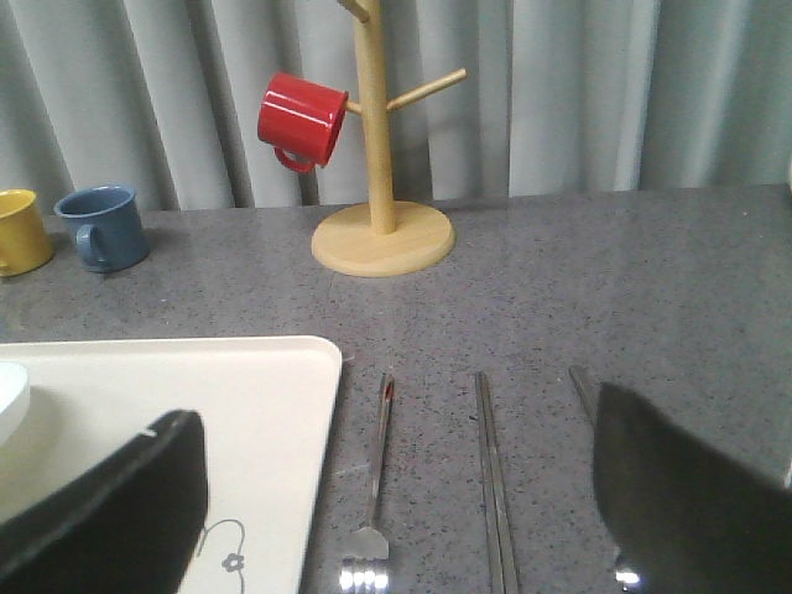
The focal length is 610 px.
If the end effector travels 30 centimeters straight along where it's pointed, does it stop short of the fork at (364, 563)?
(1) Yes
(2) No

2

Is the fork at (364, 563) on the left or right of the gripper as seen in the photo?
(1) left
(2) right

1

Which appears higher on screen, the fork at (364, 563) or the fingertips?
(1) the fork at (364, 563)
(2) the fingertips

2

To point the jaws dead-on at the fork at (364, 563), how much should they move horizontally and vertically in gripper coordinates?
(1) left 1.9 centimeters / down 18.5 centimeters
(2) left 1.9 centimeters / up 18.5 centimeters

1

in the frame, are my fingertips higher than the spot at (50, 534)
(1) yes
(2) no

1

